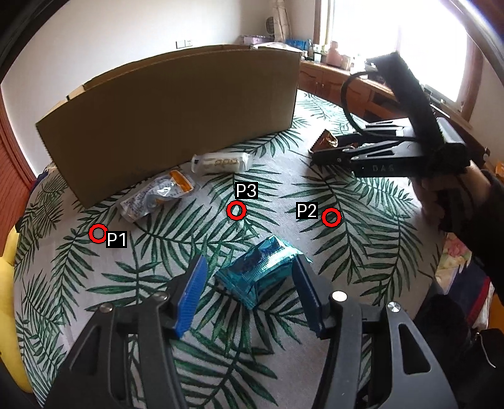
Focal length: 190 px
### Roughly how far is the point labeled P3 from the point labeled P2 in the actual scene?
Around 8.8 cm.

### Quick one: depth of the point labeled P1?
Around 15.0 cm.

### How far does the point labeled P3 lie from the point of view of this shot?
Around 17.2 cm.

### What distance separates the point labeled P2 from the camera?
Around 17.0 cm.

